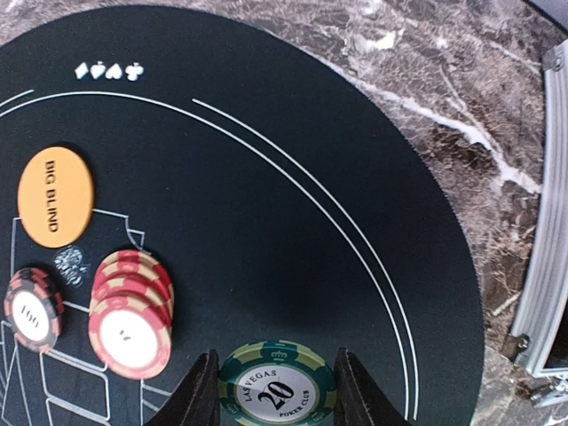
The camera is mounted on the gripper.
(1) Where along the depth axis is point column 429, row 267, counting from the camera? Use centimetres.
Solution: 13.2
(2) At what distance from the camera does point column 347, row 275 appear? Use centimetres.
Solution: 13.0
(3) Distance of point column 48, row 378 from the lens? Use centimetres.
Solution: 12.4
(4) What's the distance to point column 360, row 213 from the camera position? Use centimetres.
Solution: 13.0
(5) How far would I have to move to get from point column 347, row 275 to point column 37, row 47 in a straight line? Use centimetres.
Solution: 21.2
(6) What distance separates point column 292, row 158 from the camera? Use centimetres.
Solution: 12.8
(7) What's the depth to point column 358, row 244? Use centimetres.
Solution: 13.0
